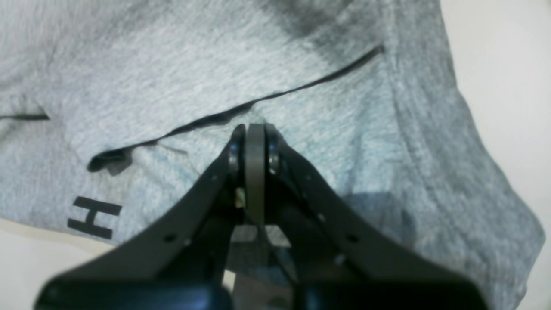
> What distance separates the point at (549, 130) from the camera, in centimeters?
9.2 centimeters
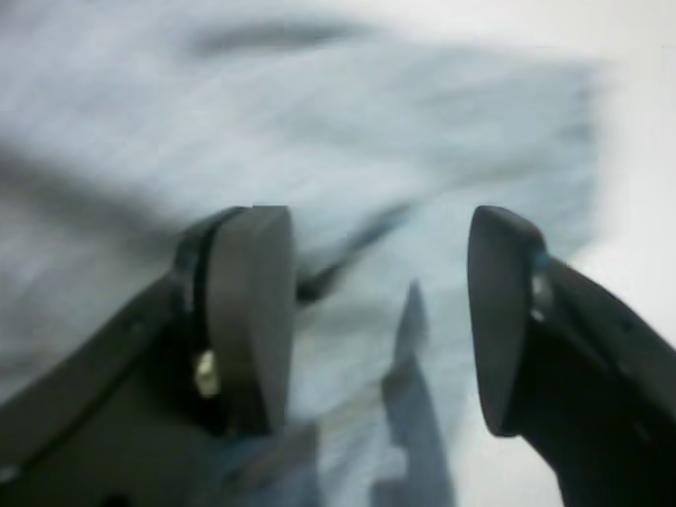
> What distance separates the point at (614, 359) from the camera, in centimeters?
6.3 centimeters
